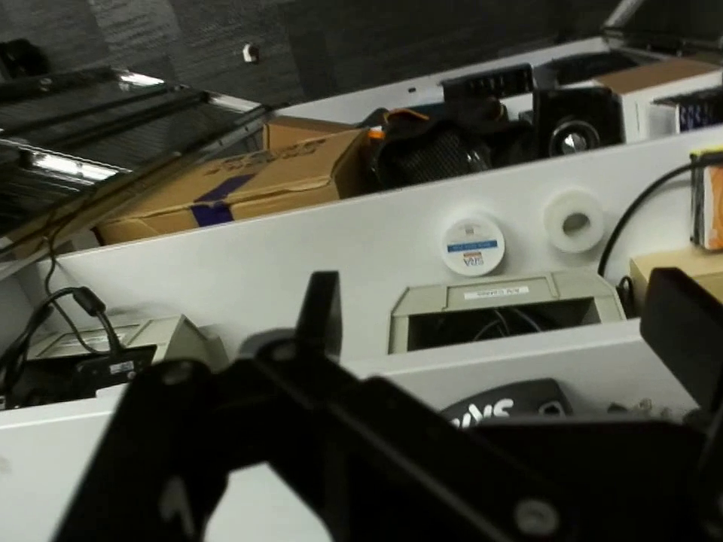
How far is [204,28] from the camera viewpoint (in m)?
1.980

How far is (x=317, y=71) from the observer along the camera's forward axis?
1.976 metres

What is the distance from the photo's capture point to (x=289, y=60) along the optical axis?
1.977 m

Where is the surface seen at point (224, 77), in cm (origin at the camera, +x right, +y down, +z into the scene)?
(-48.3, -69.1, 203.2)

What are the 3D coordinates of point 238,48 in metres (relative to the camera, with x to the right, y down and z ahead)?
(-0.426, -0.780, 1.987)

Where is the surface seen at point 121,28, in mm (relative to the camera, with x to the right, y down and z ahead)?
(-833, -851, 2027)

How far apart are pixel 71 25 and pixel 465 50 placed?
4.537ft

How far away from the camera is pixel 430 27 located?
6.112 ft

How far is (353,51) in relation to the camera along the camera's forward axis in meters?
1.931

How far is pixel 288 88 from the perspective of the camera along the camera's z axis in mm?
2011

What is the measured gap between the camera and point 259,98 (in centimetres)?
204.0

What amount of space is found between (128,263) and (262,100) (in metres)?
1.479

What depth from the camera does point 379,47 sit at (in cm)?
191.3

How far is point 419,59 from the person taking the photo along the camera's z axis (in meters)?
1.905
